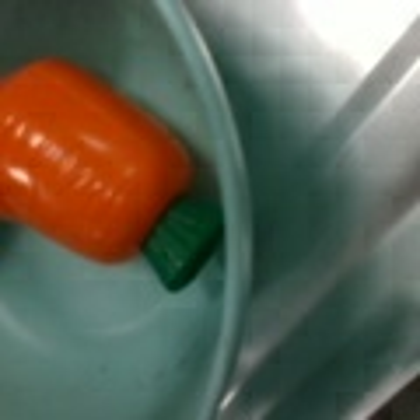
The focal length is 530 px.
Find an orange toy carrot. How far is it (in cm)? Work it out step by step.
Pixel: (89, 159)
Edge pixels: (66, 242), (137, 109)
Apparent size = √((137 − 66)² + (242 − 109)²) = 151 px
Real size ≈ 3.1 cm
Depth = focal length × real size ÷ apparent size = 530 × 3.1 ÷ 151 = 10.9 cm
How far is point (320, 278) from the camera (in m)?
0.117
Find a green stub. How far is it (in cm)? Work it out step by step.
Pixel: (183, 243)
Edge pixels: (159, 271), (213, 203)
Apparent size = √((213 − 159)² + (271 − 203)²) = 87 px
Real size ≈ 1.8 cm
Depth = focal length × real size ÷ apparent size = 530 × 1.8 ÷ 87 = 11.0 cm
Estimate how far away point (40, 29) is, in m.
0.126
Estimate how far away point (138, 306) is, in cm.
13.5
